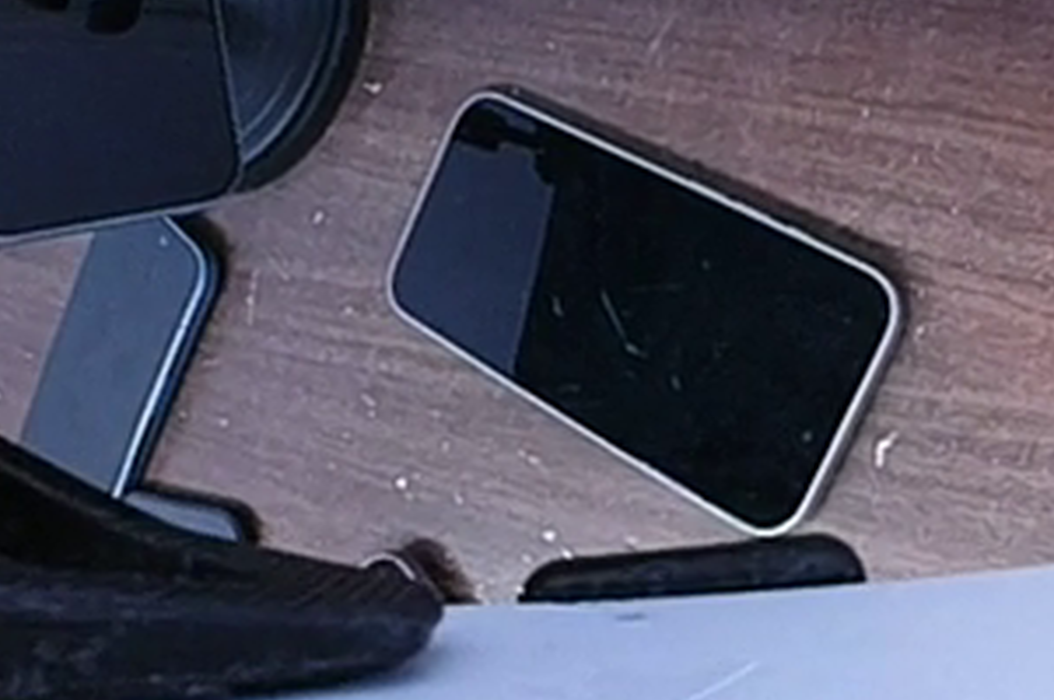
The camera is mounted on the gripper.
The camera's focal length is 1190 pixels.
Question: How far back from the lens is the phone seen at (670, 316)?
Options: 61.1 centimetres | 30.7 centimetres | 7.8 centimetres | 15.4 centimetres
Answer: 30.7 centimetres

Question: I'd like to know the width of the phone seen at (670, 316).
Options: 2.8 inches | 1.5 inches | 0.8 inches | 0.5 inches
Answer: 2.8 inches

